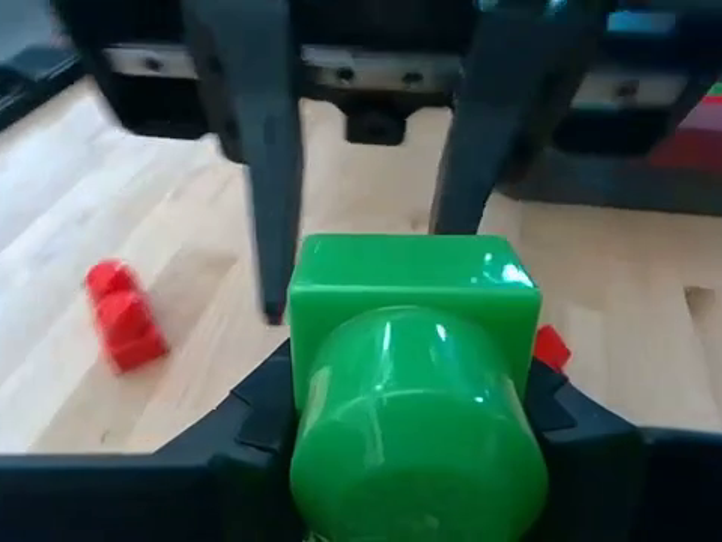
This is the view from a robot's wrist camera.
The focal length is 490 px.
The distance from the camera to pixel 542,139 is 14.4 cm.
The depth of pixel 400,163 is 43.6 cm.
Measured in 3D, the distance from pixel 542,139 to the green one-stud block at pixel 412,375 is 11.4 cm.
Relative to the camera, the green one-stud block at pixel 412,375 sits at a depth of 5.2 cm.
Relative to the camera, pixel 671,366 sits at a depth of 27.9 cm.
